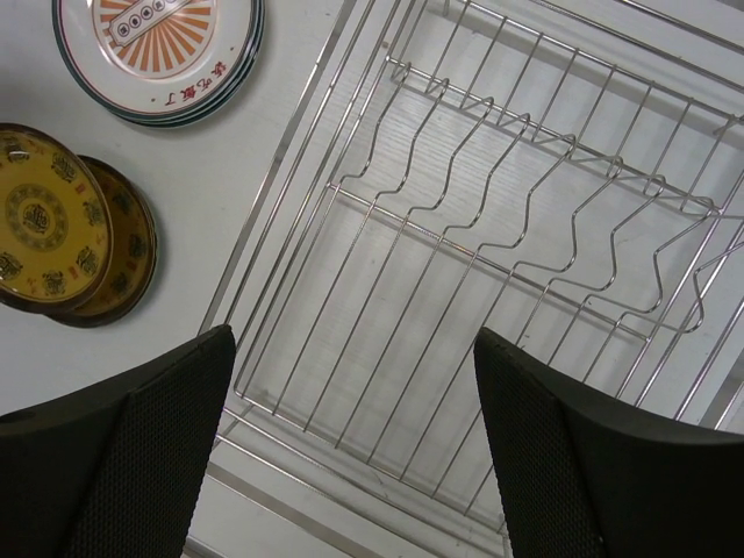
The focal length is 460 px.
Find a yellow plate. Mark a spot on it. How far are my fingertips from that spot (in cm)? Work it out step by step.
Where the fingertips would meet: at (353, 336), depth ≈ 14.9 cm
Yellow plate: at (55, 220), depth ≈ 37.4 cm
Forward = object depth − fingertip depth = 37.4 − 14.9 = 22.5 cm
Right of the fingertips ≈ -25.7 cm
Down from the fingertips ≈ -7.1 cm
Total distance = √(forward² + right² + down²) = √(22.5² + (-25.7)² + (-7.1)²) = 34.9 cm
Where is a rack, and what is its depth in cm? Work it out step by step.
Position in the image: (492, 174)
Opposite edges: (394, 507), (609, 28)
Apparent size = √((609 − 394)² + (507 − 28)²) = 525 px
Real size ≈ 43.3 cm
Depth = focal length × real size ÷ apparent size = 460 × 43.3 ÷ 525 = 37.9 cm
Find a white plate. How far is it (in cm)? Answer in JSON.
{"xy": [151, 58], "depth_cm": 38.4}
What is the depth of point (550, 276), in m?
0.370
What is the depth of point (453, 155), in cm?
37.2
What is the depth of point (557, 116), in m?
0.360
